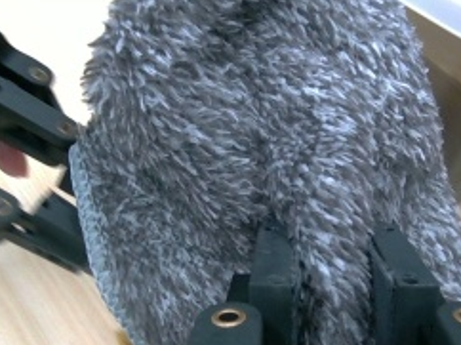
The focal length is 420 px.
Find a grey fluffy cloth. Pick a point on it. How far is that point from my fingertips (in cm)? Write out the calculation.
Where the fingertips would meet: at (323, 248), depth ≈ 11.2 cm
Grey fluffy cloth: at (260, 94), depth ≈ 10.1 cm
Ahead = object depth - fingertip depth = 10.1 - 11.2 = -1.1 cm
Right of the fingertips ≈ -1.6 cm
Down from the fingertips ≈ -3.8 cm
Total distance = √(ahead² + right² + down²) = √((-1.1)² + (-1.6)² + (-3.8)²) = 4.3 cm
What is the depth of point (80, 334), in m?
0.207
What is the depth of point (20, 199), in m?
0.255
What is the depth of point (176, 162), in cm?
9.7
